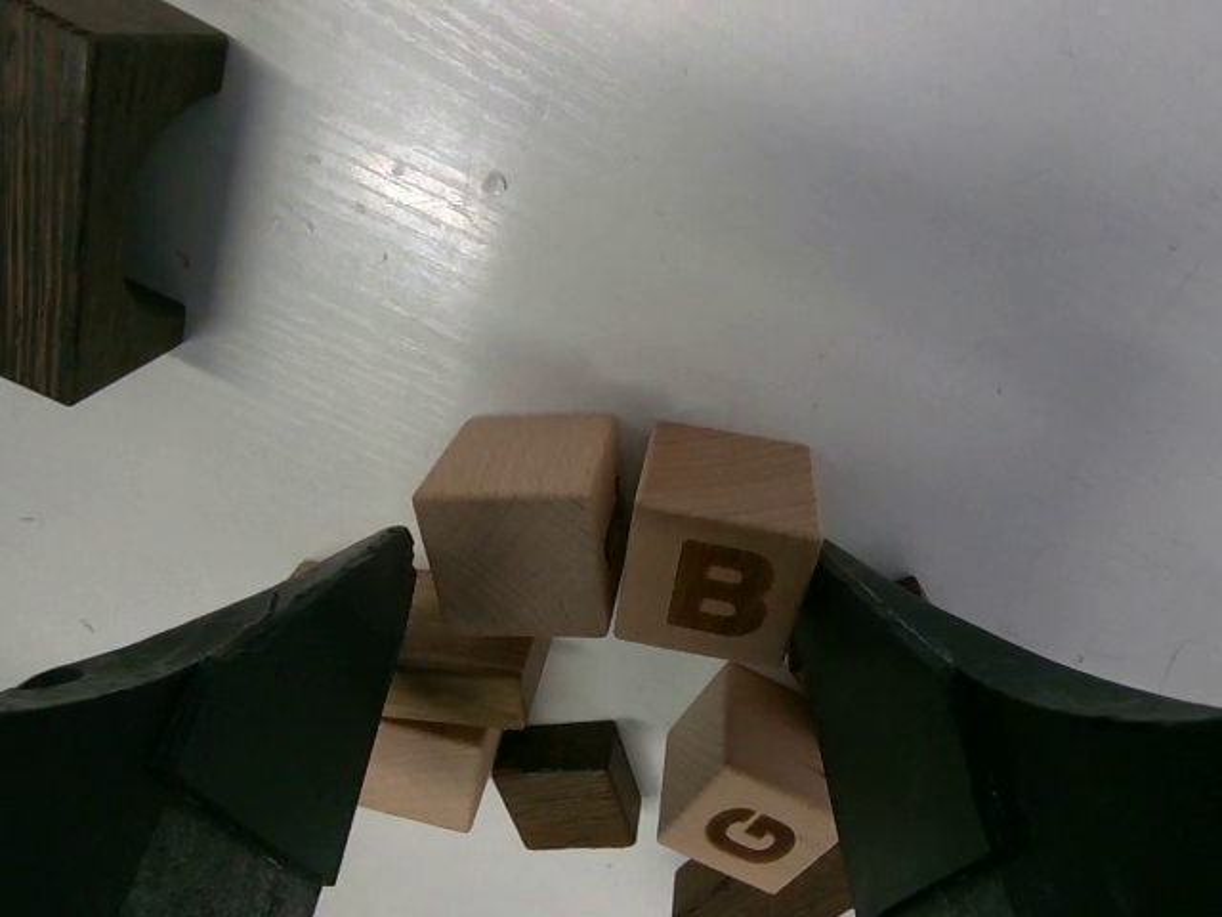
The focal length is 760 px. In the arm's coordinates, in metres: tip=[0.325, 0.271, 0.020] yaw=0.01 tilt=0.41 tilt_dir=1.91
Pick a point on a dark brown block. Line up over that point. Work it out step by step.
Dark brown block: pixel (86, 191)
Spot straight below the gripper: (599, 547)
Gap right in the picture ≈ -0.067 m
Gap up in the picture ≈ 0.070 m
Picture right, in the arm's axes = (cos(yaw), sin(yaw)) = (cos(0.01), sin(0.01)) = (1.000, 0.010)
Picture up, in the arm's axes = (-sin(yaw), cos(yaw)) = (-0.010, 1.000)
Move = gap right × picture right + gap up × picture up = -0.067 × (1.000, 0.010) + 0.070 × (-0.010, 1.000) = (-0.068, 0.069) m
Target = tip + move = (0.325, 0.271) + (-0.068, 0.069) = (0.257, 0.340) m
Length of the move = √((-0.068)² + 0.069²) = 0.097 m
Lined up before moving (within 0.02 m)? 0.097 ≥ 0.02, so no
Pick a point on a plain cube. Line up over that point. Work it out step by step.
Plain cube: pixel (518, 522)
Spot straight below the gripper: (599, 547)
Gap right in the picture ≈ -0.009 m
Gap up in the picture ≈ 0.019 m
Picture right, in the arm's axes = (cos(yaw), sin(yaw)) = (cos(0.01), sin(0.01)) = (1.000, 0.010)
Picture up, in the arm's axes = (-sin(yaw), cos(yaw)) = (-0.010, 1.000)
Move = gap right × picture right + gap up × picture up = -0.009 × (1.000, 0.010) + 0.019 × (-0.010, 1.000) = (-0.009, 0.019) m
Target = tip + move = (0.325, 0.271) + (-0.009, 0.019) = (0.316, 0.290) m
Length of the move = √((-0.009)² + 0.019²) = 0.021 m
Lined up before moving (within 0.02 m)? 0.021 ≥ 0.02, so no
